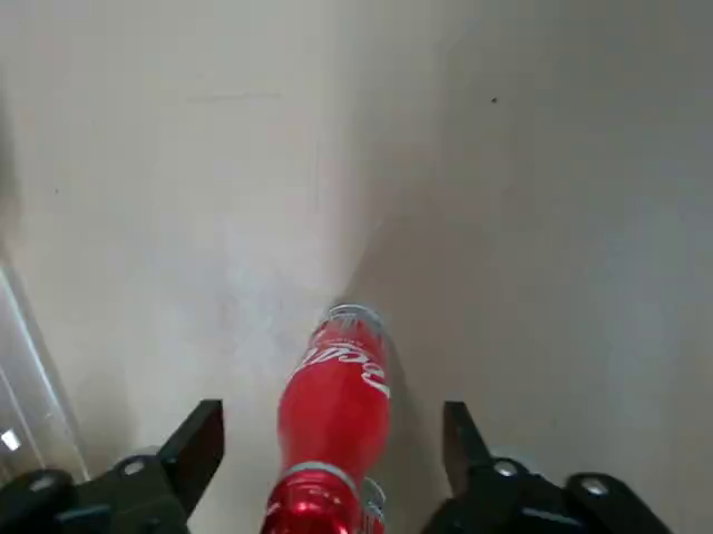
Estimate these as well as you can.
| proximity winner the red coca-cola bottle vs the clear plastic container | red coca-cola bottle |
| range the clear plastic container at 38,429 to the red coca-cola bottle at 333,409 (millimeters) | 300 |
